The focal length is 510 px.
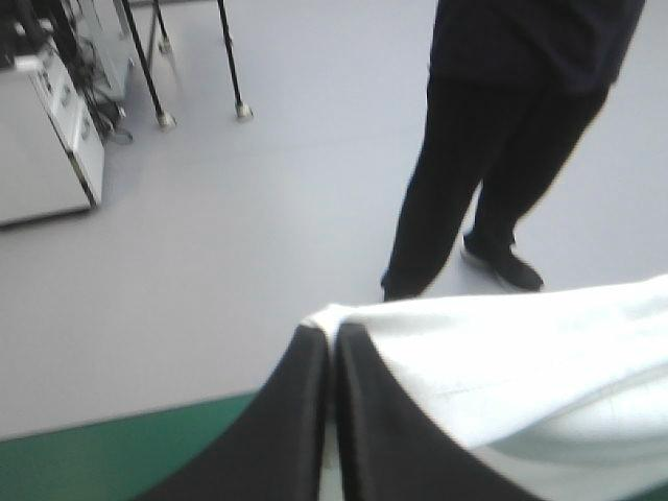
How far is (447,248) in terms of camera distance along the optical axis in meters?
1.254

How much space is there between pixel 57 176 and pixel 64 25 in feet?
2.818

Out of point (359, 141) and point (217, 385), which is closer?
point (217, 385)

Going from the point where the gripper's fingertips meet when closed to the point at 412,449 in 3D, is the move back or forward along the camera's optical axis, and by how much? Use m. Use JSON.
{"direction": "back", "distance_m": 0.050}

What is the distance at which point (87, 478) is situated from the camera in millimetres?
434

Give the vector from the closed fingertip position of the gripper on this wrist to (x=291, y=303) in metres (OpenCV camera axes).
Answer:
(-0.126, 0.224, 1.560)

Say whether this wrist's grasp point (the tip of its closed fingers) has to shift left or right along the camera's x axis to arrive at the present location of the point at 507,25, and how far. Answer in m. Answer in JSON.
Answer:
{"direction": "right", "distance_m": 0.290}

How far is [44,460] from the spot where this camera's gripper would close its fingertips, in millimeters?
443

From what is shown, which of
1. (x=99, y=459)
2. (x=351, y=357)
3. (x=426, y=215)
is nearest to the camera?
(x=351, y=357)

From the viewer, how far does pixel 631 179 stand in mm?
2053

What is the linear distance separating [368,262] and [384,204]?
12.93 inches

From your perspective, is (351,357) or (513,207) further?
(513,207)

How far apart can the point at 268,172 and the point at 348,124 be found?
1.687ft

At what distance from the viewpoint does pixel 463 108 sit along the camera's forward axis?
3.119ft

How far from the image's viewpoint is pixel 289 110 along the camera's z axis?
8.697 feet

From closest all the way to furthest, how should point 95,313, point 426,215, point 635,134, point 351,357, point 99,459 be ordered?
point 351,357 → point 99,459 → point 426,215 → point 95,313 → point 635,134

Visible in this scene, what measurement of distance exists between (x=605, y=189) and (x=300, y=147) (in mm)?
1275

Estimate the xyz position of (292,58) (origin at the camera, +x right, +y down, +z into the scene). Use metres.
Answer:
(-0.222, -0.998, 3.109)

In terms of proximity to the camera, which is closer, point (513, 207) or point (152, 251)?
point (513, 207)

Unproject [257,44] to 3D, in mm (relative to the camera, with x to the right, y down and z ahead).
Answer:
(-461, -1151, 3298)

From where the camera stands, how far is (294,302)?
5.522 feet

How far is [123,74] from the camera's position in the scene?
2.886 meters

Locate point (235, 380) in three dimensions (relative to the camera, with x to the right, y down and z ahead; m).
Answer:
(-0.269, 0.444, 1.478)

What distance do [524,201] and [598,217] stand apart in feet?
2.345

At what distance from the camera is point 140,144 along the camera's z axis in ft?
8.208

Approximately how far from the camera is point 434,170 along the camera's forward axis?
1.089 metres

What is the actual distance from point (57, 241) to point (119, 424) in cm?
174.0
